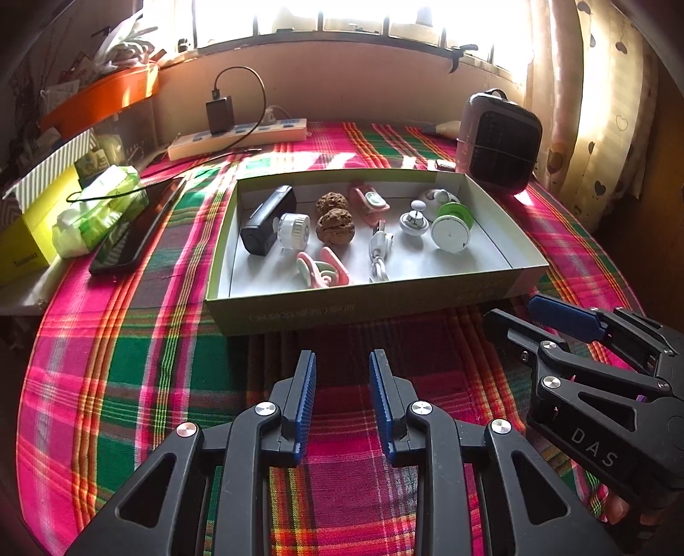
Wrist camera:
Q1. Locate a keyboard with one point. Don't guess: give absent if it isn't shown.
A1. absent

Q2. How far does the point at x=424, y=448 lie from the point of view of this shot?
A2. Approximately 6.4 cm.

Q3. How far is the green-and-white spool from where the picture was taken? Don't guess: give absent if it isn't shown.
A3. Approximately 19.3 cm.

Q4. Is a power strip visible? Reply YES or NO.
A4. YES.

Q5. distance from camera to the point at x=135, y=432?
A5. Approximately 10.4 cm.

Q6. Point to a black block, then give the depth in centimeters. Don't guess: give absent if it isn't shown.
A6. x=266, y=220, 18.5 cm

